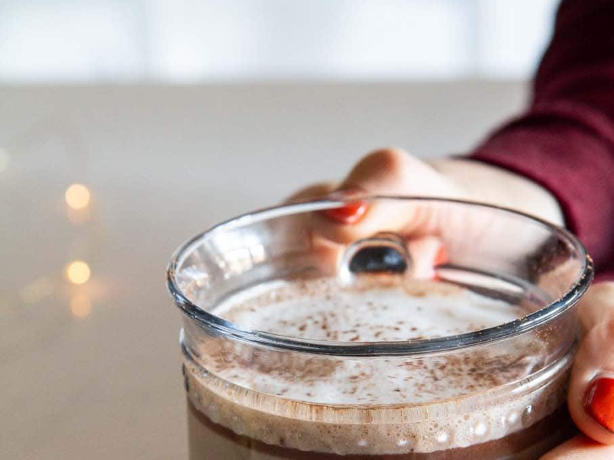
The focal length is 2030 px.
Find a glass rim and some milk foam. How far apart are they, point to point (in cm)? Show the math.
Glass rim: pixel (390, 346), depth ~ 42.1 cm
Milk foam: pixel (373, 381), depth ~ 44.0 cm
Difference in the image plane ~ 0.7 cm
Depth difference = 44.0 - 42.1 = 1.9 cm
Total distance = sqrt(difference in the image plane**2 + depth difference**2) = sqrt(0.7**2 + 1.9**2) = 2.0 cm
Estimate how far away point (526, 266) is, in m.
0.498
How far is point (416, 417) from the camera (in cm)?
43.2
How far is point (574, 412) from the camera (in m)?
0.462
